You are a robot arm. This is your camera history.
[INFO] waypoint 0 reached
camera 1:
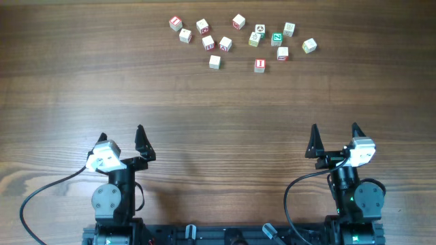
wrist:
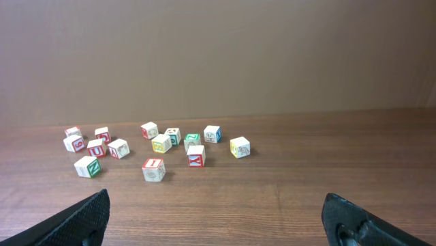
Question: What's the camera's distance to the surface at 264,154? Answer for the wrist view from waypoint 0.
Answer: About 45.2 centimetres.

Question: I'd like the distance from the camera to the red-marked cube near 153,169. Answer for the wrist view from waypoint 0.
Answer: It's roughly 39.0 centimetres from the lens.

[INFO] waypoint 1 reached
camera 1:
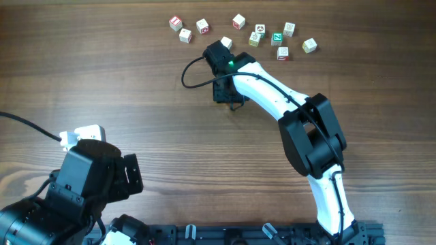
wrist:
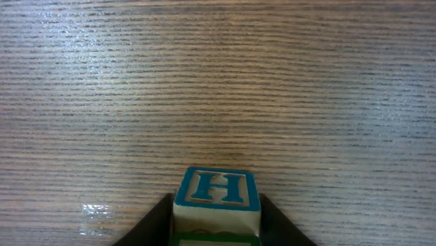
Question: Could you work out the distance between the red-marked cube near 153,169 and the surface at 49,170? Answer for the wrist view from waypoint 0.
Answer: 25.2 centimetres

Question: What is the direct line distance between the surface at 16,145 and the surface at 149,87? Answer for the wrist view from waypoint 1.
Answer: Around 7.0 centimetres, point to point.

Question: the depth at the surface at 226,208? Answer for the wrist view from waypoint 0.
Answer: 33.2 centimetres from the camera.

